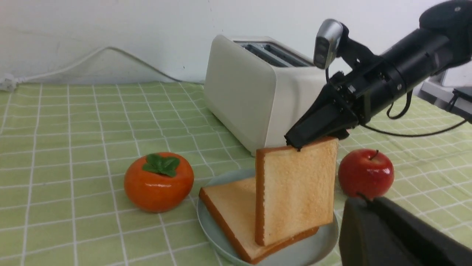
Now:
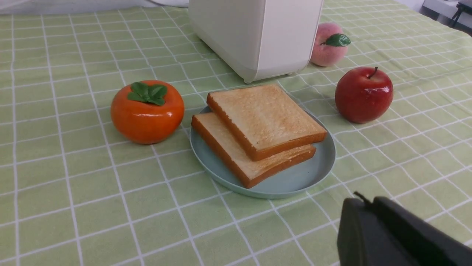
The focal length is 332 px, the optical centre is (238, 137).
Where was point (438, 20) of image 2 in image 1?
[436, 104]
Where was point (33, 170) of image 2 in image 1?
[43, 233]
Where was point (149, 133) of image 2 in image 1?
[158, 202]
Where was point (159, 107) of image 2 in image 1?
[170, 178]
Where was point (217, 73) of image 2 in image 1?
[225, 145]
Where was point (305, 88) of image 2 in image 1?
hidden
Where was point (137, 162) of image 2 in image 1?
[144, 231]
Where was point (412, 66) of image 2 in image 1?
[412, 147]
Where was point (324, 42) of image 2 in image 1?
hidden
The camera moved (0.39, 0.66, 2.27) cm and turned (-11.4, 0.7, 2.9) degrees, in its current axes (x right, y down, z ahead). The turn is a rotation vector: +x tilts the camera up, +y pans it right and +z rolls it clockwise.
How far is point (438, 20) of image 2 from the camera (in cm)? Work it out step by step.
Same point in image 1: (436, 104)
Lens distortion: small
With the camera's turn undone = (436, 104) rotated by (11.4, -0.7, -2.9) degrees = (435, 25)
Disparity in y = 25 - 20 = 5 px, too small to triangulate
Depth ~ 121.0 cm
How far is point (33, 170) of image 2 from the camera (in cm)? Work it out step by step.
Same point in image 1: (43, 233)
Lens distortion: small
With the camera's turn undone = (43, 233) rotated by (11.4, -0.7, -2.9) degrees = (49, 174)
Disparity in x = 49 - 33 = 16 px
Pixels from centre = 49 - 238 = -189 px
Depth = (focal length * move right - pixels from centre * move ahead) / disparity = (332 * 0.39 - (-189) * 2.27) / 16 = (129.48 - (-429.03)) / 16 = 558.51 / 16 = 34.9 cm
